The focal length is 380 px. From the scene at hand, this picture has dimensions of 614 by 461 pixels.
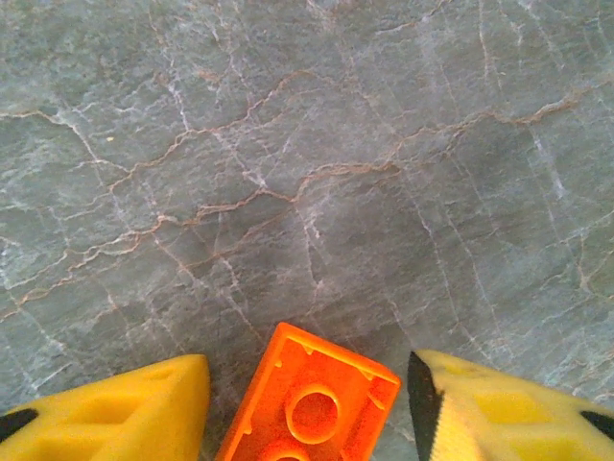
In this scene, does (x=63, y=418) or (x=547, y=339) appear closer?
(x=63, y=418)

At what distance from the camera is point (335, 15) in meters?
0.100

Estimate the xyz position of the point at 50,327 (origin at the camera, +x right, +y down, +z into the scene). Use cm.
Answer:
(-6.0, 2.3, 8.9)

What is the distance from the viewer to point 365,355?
10.3cm

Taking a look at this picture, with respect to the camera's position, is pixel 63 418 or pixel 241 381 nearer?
pixel 63 418

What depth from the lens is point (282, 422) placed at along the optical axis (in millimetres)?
91

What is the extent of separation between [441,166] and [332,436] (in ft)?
0.250

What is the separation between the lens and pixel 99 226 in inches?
3.56

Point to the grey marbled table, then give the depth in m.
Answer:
(307, 144), 0.099 m

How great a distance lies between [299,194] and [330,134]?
0.018 metres

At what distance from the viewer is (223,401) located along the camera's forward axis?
0.096 meters

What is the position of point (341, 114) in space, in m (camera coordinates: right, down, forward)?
(0.010, -0.031, 0.101)

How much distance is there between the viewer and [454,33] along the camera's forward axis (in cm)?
10.7

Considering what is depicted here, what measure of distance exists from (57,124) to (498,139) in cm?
11.7

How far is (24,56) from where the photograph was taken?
0.087m

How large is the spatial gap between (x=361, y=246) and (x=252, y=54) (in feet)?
0.189

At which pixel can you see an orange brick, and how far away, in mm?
(312, 408), 90 mm

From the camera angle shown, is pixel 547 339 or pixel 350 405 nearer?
pixel 350 405

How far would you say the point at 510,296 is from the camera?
0.110 m
